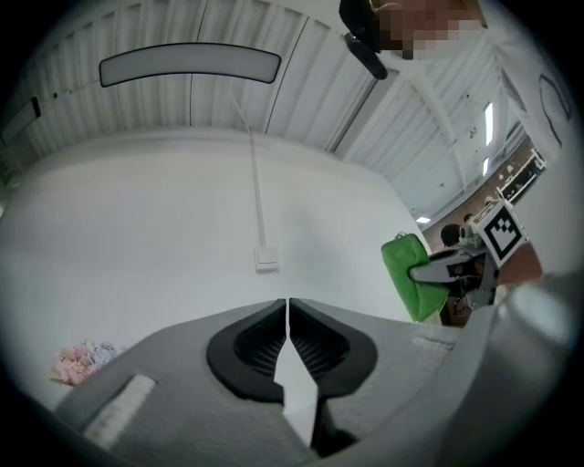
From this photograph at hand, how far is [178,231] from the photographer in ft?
1.548

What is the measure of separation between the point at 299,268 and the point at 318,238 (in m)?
0.205

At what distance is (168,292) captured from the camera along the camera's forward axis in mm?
355

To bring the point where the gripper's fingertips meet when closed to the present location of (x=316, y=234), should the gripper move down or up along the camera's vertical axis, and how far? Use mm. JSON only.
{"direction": "up", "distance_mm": 36}

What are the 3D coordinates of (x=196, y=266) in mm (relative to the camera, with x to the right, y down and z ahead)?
(-333, 128, 437)

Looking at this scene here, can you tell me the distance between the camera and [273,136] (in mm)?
1213

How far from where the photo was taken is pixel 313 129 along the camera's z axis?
1.248 metres

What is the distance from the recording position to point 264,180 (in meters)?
0.797

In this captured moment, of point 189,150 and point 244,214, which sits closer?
point 244,214

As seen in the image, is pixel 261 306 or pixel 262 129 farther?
pixel 262 129

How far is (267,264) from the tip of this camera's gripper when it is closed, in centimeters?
40.0

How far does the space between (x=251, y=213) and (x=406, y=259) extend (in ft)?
1.964

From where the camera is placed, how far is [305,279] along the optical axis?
555mm

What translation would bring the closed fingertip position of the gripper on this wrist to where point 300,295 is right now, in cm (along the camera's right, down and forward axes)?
(3.9, 19.8, 40.5)

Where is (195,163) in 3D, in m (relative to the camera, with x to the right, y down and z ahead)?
(-0.559, -0.409, 0.689)

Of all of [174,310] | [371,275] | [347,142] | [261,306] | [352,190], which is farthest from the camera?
[347,142]

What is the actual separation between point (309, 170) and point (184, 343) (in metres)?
1.165

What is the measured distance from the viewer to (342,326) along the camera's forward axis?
0.212 ft

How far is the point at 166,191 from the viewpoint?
0.535m

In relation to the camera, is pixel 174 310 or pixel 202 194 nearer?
pixel 174 310

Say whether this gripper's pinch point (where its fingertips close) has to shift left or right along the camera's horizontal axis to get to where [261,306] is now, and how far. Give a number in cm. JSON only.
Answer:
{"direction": "left", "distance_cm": 2.8}

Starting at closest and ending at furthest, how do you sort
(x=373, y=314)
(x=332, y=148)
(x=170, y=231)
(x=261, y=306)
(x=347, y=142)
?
(x=261, y=306), (x=170, y=231), (x=373, y=314), (x=347, y=142), (x=332, y=148)

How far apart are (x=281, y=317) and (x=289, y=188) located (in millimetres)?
811

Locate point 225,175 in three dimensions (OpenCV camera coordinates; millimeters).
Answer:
(-357, -319, 714)

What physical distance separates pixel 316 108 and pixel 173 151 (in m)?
1.269

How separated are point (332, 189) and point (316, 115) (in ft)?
2.729

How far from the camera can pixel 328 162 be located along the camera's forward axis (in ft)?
4.211
